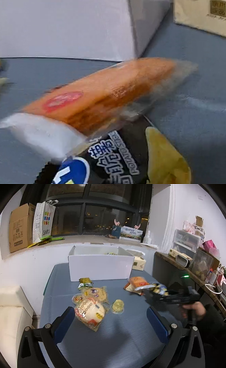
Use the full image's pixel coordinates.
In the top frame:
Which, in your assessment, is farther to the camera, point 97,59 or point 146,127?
point 97,59

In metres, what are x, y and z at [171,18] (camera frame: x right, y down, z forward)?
(0.093, -0.121, 0.316)

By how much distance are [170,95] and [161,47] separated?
8.6cm

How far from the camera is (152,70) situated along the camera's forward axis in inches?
6.16

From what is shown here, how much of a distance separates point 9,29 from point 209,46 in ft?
0.87

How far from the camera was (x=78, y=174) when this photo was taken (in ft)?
0.24

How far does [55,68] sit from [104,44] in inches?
2.77

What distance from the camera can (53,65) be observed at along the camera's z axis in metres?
0.26

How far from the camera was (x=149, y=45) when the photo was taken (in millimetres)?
255

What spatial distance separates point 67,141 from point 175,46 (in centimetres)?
20.0

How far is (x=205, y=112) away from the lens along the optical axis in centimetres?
16.4

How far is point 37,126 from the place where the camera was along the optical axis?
0.10 m

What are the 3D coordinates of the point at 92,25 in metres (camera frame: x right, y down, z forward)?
(-0.021, -0.071, 0.214)

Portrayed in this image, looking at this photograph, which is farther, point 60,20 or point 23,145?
point 60,20

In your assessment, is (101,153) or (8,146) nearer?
(101,153)

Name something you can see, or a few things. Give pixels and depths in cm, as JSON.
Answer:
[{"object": "tissue pack", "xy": [222, 6], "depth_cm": 22.6}, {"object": "orange snack pack", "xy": [111, 95], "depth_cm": 12.2}]

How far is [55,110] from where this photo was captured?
0.358ft

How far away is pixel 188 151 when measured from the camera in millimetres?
140
